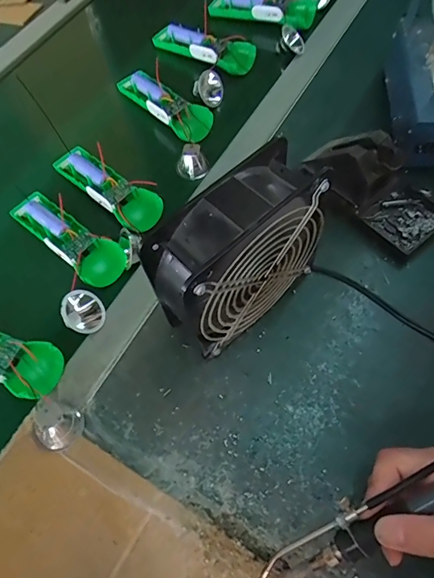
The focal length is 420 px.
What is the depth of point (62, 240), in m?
0.452
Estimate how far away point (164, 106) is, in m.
0.523
